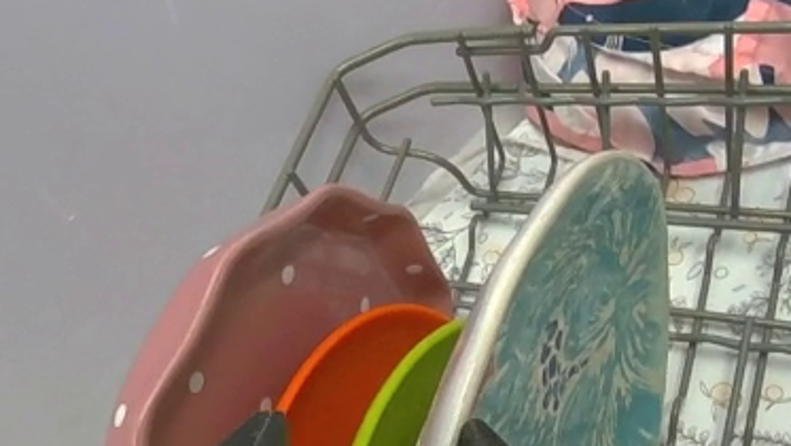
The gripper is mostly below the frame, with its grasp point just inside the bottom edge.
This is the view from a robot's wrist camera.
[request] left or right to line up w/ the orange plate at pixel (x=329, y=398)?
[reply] Left
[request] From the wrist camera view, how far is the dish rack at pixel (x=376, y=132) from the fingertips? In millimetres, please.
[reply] 304 mm
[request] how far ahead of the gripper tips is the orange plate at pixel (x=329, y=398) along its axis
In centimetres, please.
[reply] 6.9 cm
